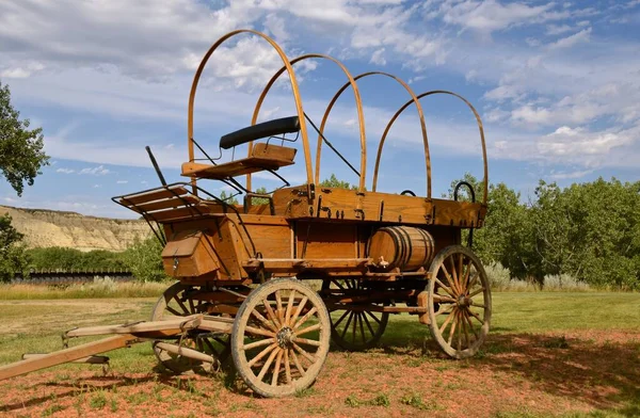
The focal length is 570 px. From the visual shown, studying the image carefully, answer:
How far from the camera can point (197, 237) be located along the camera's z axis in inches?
231

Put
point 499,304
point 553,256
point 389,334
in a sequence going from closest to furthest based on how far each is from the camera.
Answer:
point 389,334 → point 499,304 → point 553,256

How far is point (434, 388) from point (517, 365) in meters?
1.73

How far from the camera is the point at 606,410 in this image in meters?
5.25

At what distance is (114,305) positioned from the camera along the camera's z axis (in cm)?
1822

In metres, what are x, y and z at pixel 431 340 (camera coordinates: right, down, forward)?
(1.82, 2.15, 9.24)

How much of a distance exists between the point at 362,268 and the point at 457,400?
6.61 feet

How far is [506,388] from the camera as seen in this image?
5.90 m

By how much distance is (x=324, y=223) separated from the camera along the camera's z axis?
262 inches

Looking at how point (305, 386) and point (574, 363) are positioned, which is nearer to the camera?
point (305, 386)

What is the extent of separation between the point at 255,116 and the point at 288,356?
3.81 metres

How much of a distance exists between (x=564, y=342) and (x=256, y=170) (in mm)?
5442

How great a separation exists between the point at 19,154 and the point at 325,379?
81.2 ft

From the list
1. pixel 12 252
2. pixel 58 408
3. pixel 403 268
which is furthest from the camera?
pixel 12 252

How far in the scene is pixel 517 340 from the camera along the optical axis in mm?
9039

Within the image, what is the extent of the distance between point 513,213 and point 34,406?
48.5 m

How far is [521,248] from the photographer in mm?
51250

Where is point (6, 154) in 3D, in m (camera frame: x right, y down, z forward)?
(-14.40, -2.53, 26.09)

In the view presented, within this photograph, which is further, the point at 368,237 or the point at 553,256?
the point at 553,256

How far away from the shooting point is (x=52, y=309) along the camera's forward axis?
1673 cm

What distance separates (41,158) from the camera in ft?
87.9

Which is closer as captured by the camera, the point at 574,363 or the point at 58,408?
the point at 58,408

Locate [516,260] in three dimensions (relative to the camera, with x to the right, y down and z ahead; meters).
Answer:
(18.35, 4.82, 52.91)
